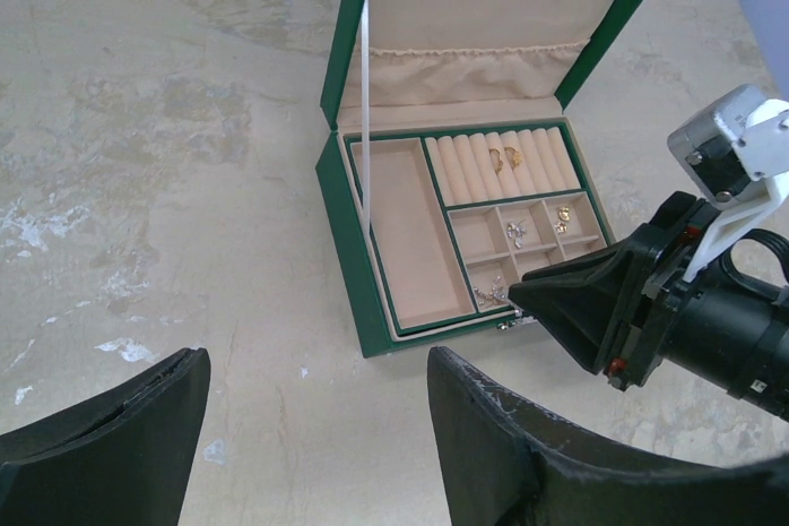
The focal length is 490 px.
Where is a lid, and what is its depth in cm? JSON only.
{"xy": [462, 51], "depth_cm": 36.3}
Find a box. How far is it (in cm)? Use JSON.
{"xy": [485, 212], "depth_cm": 40.1}
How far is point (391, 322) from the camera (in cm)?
33.5
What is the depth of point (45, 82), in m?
0.383
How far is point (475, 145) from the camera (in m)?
0.408
